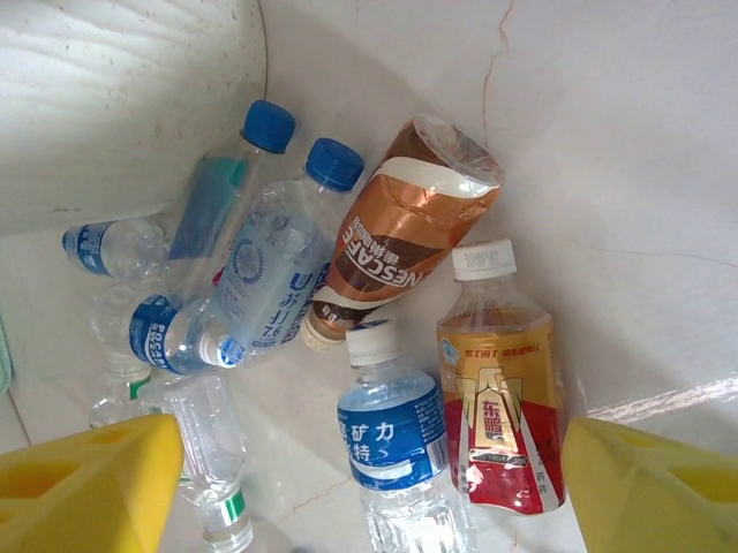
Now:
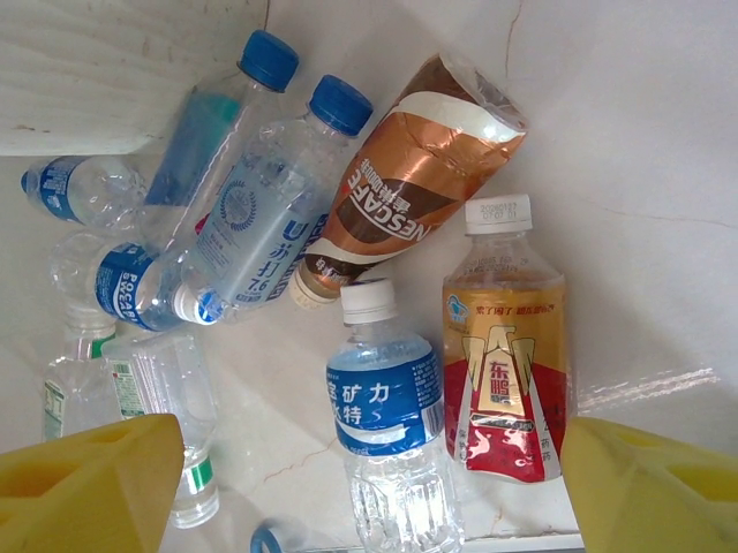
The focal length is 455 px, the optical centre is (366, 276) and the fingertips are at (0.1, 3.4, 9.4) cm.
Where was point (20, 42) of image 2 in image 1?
[51, 145]
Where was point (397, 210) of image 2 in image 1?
[387, 262]
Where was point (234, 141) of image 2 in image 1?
[242, 201]
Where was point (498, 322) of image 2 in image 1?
[486, 364]
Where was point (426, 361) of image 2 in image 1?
[428, 398]
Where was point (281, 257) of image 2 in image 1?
[290, 305]
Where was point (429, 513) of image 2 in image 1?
[441, 544]
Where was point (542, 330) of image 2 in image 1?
[529, 369]
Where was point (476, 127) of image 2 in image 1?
[451, 186]
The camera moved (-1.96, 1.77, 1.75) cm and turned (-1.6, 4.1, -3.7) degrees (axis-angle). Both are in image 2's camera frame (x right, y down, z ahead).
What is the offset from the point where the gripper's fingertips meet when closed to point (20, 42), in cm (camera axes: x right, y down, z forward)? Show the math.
Same point in image 1: (51, 145)
Lens distortion: small
Corrected for the turn = (51, 145) rotated by (1.6, -4.1, 3.7) degrees = (7, 101)
Disparity in y = 101 - 42 = 59 px
Pixels from centre = 101 - 276 = -175 px
Depth = (focal length * move down - pixels from centre * move ahead) / disparity = (455 * 1.77 - (-175) * 1.75) / 59 = (805.35 - (-306.25)) / 59 = 1111.6 / 59 = 18.8 cm
Right of the camera: about -14.5 cm
Down from the camera: about -9.8 cm
Offset = (right, down, depth) - fingertips = (-14.5, -9.8, 18.8) - (0.1, 3.4, 9.4) = (-14.6, -13.2, 9.4) cm
Between the fingers? no
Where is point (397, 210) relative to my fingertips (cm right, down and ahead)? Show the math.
Same point in image 1: (387, 262)
Lens distortion: small
Corrected for the turn = (387, 262) rotated by (1.6, -4.1, 3.7) degrees = (356, 250)
Disparity in x = 356 - 397 = -41 px
Pixels from centre = 356 - 366 = -10 px
Depth = (focal length * move right - pixels from centre * move ahead) / disparity = (455 * (-1.96) - (-10) * 1.75) / (-41) = (-891.8 - (-17.5)) / (-41) = -874.3 / (-41) = 21.3 cm
Right of the camera = (x - centre x) * depth / focal length = (397 - 366) * 21.3 / 455 = 1.5 cm
Down from the camera = (y - centre y) * depth / focal length = (210 - 276) * 21.3 / 455 = -3.1 cm
Offset = (right, down, depth) - fingertips = (1.5, -3.1, 21.3) - (0.1, 3.4, 9.4) = (1.4, -6.5, 11.9) cm
Between the fingers? no
